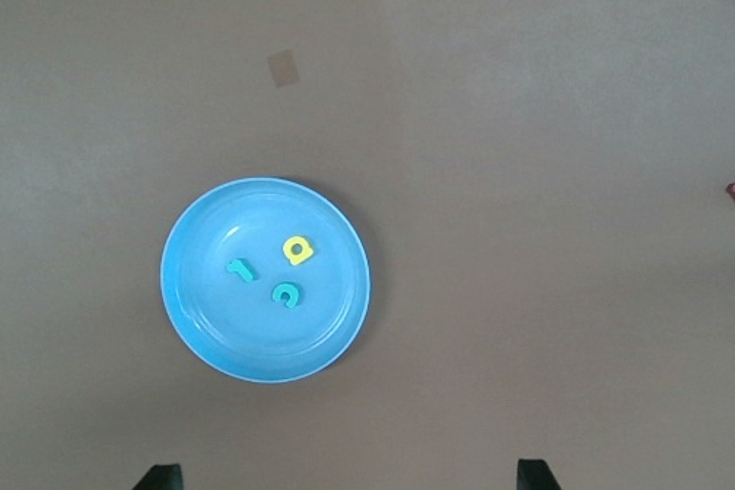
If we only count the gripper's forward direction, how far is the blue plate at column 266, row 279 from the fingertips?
15.2 in.
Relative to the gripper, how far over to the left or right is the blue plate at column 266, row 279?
4.3 in left.
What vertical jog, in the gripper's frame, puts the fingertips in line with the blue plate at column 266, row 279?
Moving 0.4 in up aligns it.
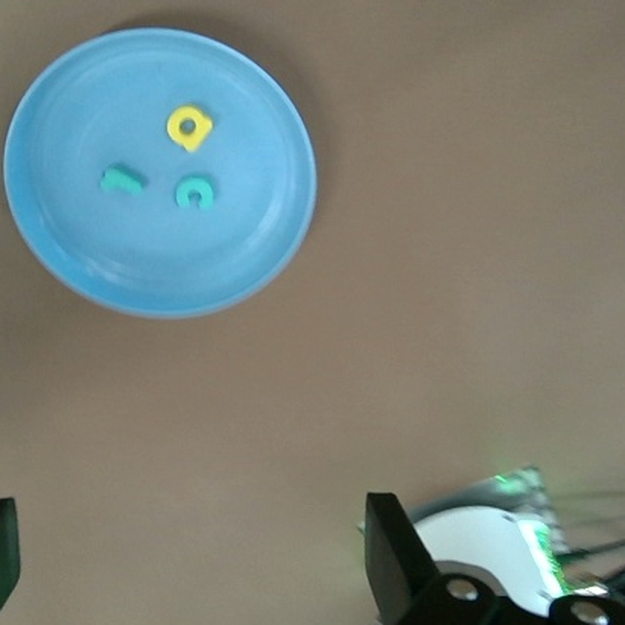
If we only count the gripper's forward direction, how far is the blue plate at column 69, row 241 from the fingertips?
9.8 in.
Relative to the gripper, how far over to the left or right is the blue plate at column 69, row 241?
4.0 in left.
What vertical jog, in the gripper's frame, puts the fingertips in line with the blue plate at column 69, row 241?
Moving 2.8 in up aligns it.
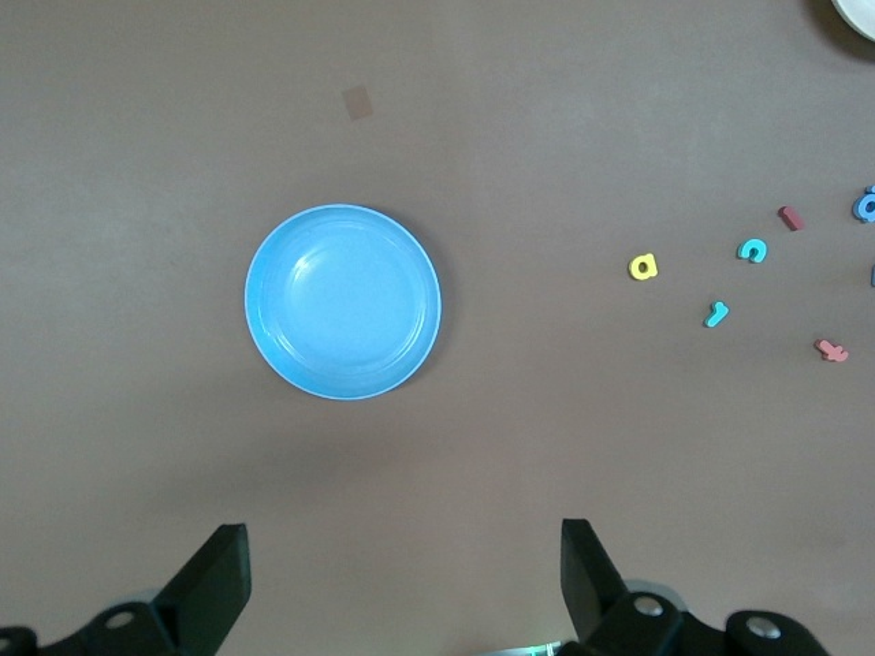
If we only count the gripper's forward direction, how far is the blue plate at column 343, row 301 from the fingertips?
15.3 in.
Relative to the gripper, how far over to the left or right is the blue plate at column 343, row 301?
3.6 in left.
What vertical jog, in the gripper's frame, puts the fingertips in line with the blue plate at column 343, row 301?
Moving 2.4 in up aligns it.
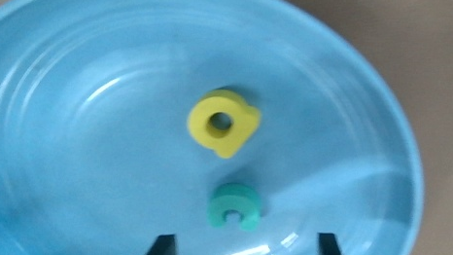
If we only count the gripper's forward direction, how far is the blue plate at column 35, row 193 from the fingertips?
0.3 in.
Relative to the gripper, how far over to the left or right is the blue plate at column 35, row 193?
3.8 in left.
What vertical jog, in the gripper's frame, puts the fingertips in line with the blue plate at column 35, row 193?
Moving 0.9 in up aligns it.
